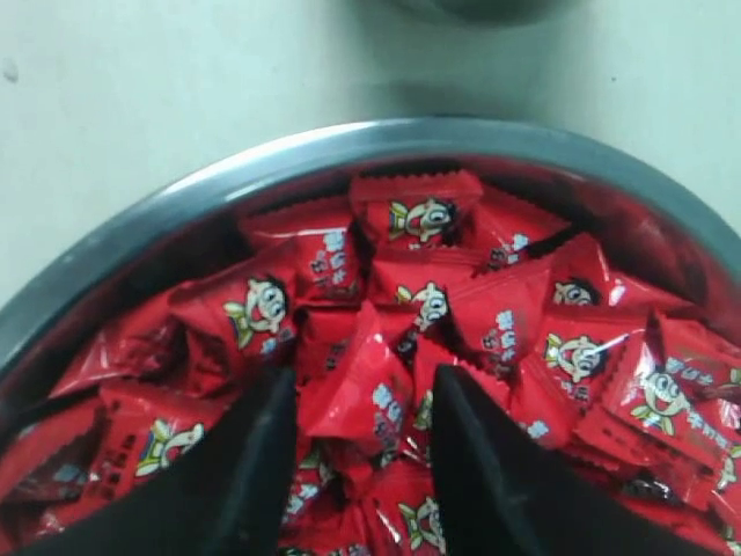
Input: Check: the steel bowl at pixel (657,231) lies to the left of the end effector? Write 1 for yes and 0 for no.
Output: 0
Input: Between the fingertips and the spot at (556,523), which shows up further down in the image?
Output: the spot at (556,523)
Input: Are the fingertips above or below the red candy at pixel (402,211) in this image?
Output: below
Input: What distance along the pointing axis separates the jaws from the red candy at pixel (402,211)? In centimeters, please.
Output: 2.2
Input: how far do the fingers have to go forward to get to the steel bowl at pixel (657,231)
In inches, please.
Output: 1.2
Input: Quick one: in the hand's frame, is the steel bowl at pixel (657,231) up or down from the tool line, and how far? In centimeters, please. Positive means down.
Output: -2.8
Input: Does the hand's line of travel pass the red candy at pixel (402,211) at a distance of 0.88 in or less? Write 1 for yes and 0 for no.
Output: 0
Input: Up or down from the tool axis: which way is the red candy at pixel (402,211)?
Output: up
